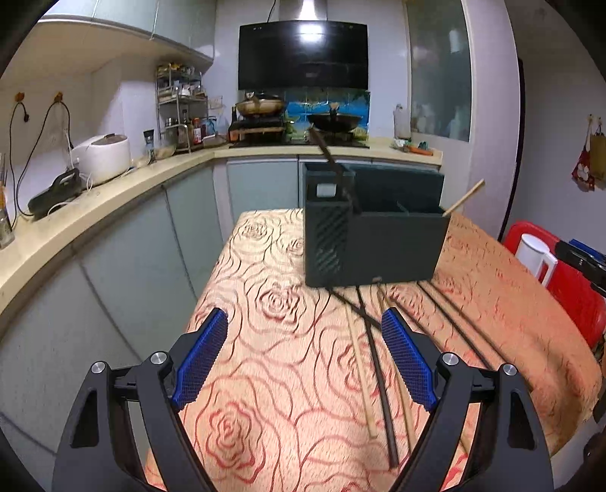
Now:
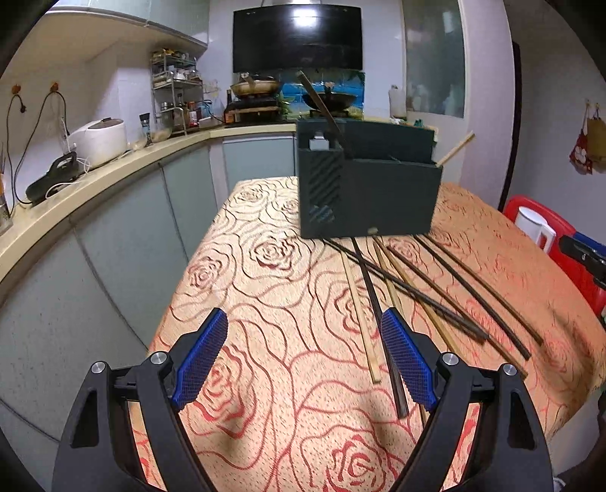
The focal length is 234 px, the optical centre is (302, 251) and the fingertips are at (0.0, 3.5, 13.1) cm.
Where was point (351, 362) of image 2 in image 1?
[351, 419]
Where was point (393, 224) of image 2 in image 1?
[397, 272]
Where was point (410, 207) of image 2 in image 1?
[415, 254]
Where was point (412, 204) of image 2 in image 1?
[417, 254]
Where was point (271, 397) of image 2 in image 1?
[279, 449]
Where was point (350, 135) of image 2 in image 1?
[359, 184]
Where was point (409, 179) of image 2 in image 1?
[416, 230]
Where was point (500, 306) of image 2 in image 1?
[495, 357]
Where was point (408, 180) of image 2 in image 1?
[415, 231]
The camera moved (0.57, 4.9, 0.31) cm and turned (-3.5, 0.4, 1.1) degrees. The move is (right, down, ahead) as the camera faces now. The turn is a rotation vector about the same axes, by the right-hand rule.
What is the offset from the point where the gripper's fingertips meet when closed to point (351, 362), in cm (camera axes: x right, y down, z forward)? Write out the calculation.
In image 1: (351, 419)
Lens distortion: too large to triangulate
Depth ≈ 17.4 cm
Right of the camera ≈ 4.0 cm
Down from the camera ≈ 9.1 cm
Offset = (right, down, depth) - fingertips = (4.0, 9.1, 17.4) - (0.0, 3.5, 13.1) = (4.0, 5.6, 4.3) cm
Would closing now pinch that exact spot? no
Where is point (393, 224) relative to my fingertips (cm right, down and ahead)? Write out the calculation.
In image 1: (397, 272)
Lens distortion: too large to triangulate
Depth ≈ 32.5 cm
Right of the camera ≈ 13.4 cm
Down from the camera ≈ -4.0 cm
Offset = (right, down, depth) - fingertips = (13.4, -4.0, 32.5) - (0.0, 3.5, 13.1) = (13.4, -7.5, 19.4) cm
Would closing now pinch that exact spot? no
